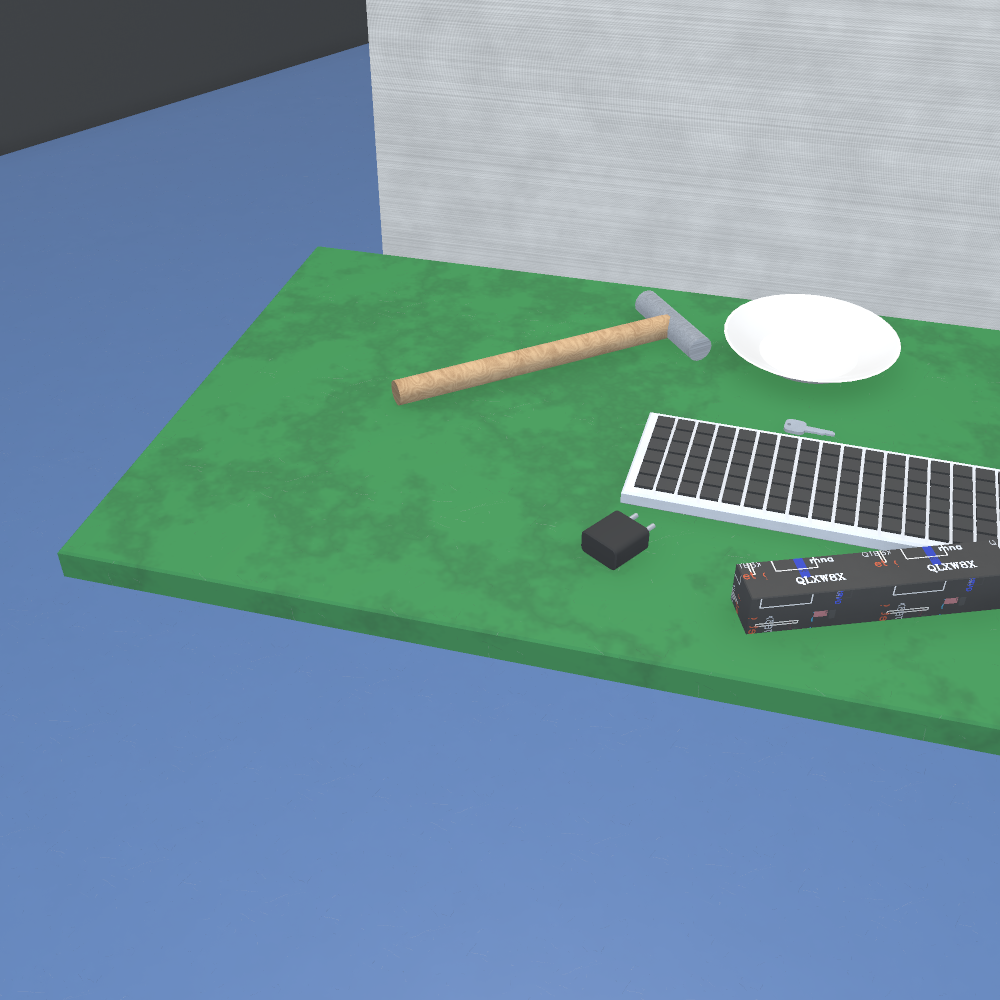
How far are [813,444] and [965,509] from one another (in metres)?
0.145

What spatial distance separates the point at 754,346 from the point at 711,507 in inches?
11.37

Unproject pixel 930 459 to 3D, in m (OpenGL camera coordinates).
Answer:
(0.387, 0.036, -1.074)

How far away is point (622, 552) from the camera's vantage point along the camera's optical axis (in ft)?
3.178

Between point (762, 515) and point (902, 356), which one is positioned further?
point (902, 356)

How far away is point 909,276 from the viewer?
5.014 ft

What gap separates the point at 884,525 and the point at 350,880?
916 millimetres

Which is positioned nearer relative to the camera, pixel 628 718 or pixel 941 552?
pixel 941 552

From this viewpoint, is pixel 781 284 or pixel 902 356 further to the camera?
pixel 781 284

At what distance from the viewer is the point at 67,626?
1.954 meters

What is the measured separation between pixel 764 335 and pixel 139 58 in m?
3.022

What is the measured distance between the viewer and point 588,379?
3.954 feet

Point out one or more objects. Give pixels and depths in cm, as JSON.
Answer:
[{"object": "keyboard", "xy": [811, 486], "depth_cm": 103.8}, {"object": "box", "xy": [867, 586], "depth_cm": 90.7}]

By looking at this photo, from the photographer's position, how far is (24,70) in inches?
135.09

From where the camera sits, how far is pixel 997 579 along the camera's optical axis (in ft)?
3.017

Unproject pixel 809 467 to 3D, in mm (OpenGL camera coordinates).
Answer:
(274, 29, -1060)

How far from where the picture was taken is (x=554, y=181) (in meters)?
1.575

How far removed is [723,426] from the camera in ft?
3.642
